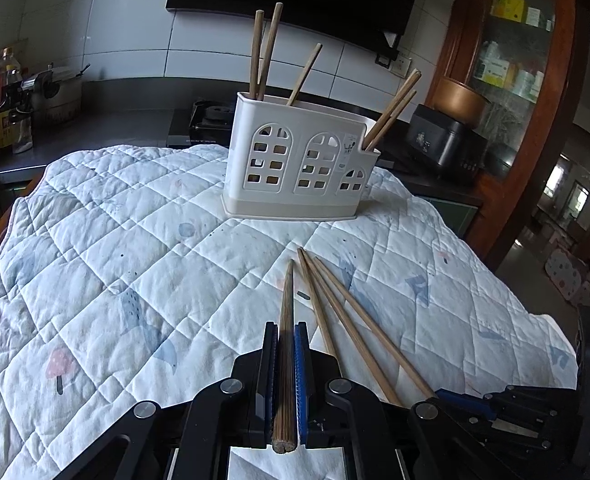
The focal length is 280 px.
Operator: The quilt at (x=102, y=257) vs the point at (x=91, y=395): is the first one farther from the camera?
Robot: Yes.
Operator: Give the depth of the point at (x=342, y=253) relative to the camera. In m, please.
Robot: About 0.334 m.
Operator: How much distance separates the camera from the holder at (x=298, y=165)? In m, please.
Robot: 0.326 m or so.
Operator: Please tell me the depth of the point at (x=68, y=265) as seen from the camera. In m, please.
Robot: 0.209 m.
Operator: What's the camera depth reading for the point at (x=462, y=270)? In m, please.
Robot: Approximately 0.382 m.
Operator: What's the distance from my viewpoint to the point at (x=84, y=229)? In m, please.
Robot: Somewhere near 0.255 m.
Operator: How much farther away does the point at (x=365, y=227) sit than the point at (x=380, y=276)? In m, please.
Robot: Approximately 0.084 m.
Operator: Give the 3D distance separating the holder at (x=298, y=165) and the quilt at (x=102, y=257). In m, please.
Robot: About 0.240 m, straight-line.
